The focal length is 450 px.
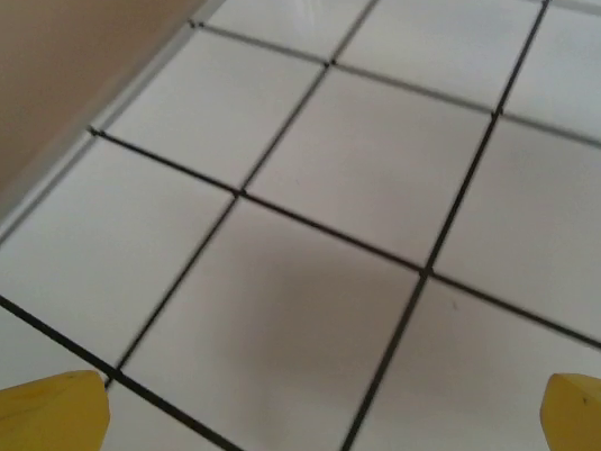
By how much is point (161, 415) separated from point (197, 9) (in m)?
0.260

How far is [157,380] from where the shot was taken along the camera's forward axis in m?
0.187

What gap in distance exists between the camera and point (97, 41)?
0.301 meters

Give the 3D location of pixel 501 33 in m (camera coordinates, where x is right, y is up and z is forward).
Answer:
(0.120, 0.115, 0.260)

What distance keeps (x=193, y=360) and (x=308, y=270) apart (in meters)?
0.063

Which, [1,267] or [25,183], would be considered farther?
[25,183]

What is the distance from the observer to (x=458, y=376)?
0.562 feet

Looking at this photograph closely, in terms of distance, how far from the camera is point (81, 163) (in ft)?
0.833

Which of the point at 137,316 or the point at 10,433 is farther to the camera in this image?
the point at 137,316

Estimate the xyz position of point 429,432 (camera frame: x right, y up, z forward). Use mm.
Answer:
(49, -78, 163)

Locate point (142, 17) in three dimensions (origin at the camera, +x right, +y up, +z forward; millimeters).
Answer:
(-109, 143, 311)

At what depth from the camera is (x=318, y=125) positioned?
24.4 cm

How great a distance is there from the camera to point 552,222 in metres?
0.198

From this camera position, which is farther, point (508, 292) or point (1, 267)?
point (1, 267)

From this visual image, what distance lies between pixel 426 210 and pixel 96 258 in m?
0.162

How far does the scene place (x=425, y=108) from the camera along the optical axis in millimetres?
240

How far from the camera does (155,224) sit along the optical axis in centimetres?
22.6

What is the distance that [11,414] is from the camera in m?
0.073

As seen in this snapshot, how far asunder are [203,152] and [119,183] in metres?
0.048

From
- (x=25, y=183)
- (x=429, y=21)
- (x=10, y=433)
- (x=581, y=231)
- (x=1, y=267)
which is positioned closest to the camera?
(x=10, y=433)

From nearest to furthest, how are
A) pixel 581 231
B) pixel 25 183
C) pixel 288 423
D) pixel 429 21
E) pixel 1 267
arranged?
pixel 288 423 < pixel 581 231 < pixel 1 267 < pixel 25 183 < pixel 429 21

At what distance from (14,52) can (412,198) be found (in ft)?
0.797

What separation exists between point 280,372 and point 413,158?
0.405 feet
